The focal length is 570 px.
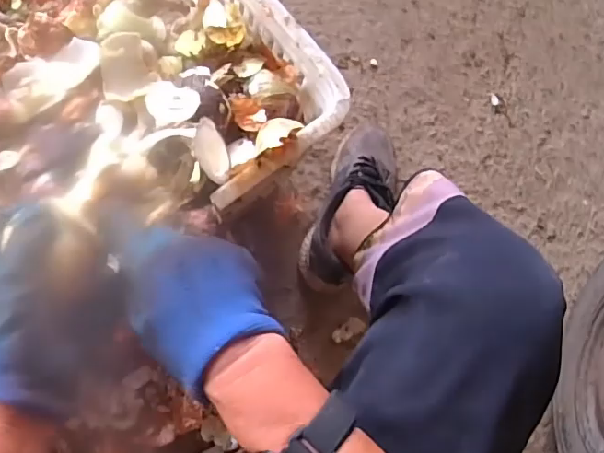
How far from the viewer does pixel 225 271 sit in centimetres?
35.1

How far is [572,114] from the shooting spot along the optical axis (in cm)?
91.0

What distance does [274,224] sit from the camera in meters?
0.768

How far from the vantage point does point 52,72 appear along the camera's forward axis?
1.680 feet

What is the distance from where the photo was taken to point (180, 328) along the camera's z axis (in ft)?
1.093

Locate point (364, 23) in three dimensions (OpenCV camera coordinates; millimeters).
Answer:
(118, -315, 854)

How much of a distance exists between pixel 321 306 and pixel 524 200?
38.5 centimetres

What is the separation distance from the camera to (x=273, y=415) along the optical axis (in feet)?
1.035

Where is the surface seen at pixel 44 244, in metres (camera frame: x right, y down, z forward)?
(-0.157, 0.008, 0.322)

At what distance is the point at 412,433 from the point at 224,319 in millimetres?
142

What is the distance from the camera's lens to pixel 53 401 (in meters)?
0.319

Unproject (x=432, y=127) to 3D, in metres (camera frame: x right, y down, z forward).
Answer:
(0.204, -0.152, 0.841)

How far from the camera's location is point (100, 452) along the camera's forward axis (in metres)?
0.647

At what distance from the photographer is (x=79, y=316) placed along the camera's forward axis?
33.6 centimetres
